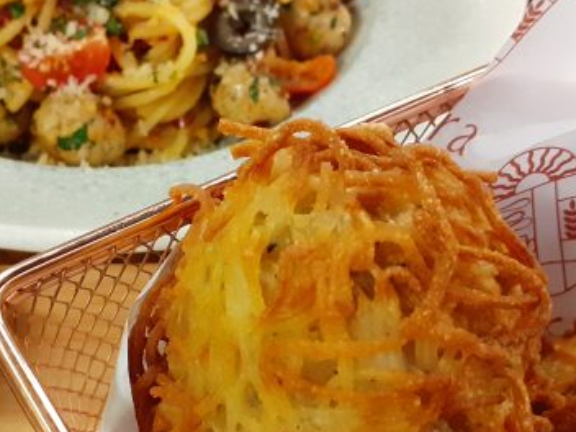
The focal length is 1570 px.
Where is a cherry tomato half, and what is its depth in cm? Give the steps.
Location: (66, 59)
Edge pixels: (20, 69), (110, 51)
Apparent span = √((110 − 20)² + (69 − 51)²) = 92 px
True span ≈ 2.6 cm
Depth = focal length × true span ÷ apparent span = 1570 × 2.6 ÷ 92 = 44.4 cm
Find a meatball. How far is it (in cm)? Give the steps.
Location: (77, 128)
Edge pixels: (36, 110), (123, 149)
Apparent span = √((123 − 36)² + (149 − 110)²) = 95 px
True span ≈ 2.6 cm
Depth = focal length × true span ÷ apparent span = 1570 × 2.6 ÷ 95 = 43.0 cm
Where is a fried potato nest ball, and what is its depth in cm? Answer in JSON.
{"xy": [341, 382], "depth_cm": 26.2}
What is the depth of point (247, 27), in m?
0.456
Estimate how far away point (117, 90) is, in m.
0.454
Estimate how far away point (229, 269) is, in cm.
27.0
